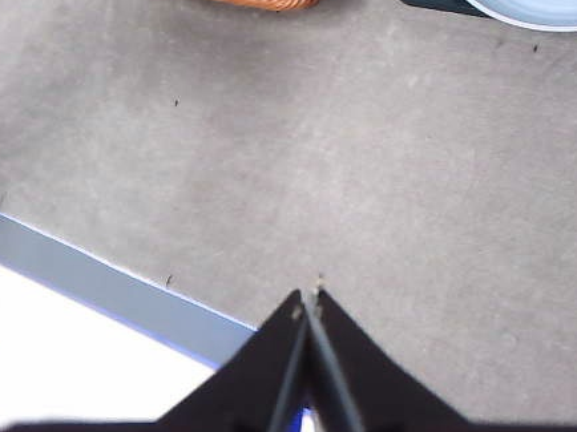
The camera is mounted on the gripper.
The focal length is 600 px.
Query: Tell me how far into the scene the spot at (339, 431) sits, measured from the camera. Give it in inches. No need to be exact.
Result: About 4 in from the camera.
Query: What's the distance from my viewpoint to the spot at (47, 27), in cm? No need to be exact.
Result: Estimated at 63 cm.
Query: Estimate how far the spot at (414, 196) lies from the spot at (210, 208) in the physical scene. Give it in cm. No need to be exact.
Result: Somewhere around 17 cm.
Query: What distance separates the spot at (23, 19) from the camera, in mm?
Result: I'd say 651 mm.
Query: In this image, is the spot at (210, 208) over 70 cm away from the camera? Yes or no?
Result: No
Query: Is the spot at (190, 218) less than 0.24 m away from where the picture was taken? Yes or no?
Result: No
